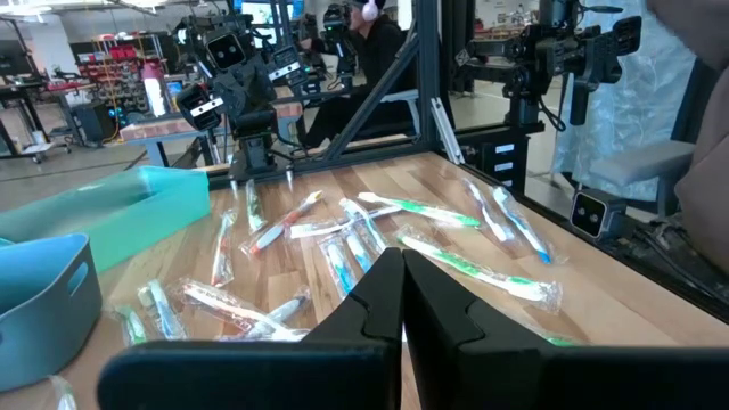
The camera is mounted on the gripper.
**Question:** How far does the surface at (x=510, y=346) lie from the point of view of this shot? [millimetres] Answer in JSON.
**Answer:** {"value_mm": 56}

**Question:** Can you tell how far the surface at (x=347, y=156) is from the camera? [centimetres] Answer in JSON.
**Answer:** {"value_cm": 77}

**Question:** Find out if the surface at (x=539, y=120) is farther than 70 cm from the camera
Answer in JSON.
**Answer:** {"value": true}

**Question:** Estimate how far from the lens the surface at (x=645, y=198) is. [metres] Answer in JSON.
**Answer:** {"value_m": 2.09}

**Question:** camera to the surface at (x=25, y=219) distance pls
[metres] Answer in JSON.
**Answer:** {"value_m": 0.54}

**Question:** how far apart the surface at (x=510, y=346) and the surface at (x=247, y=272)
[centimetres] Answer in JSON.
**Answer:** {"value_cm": 42}

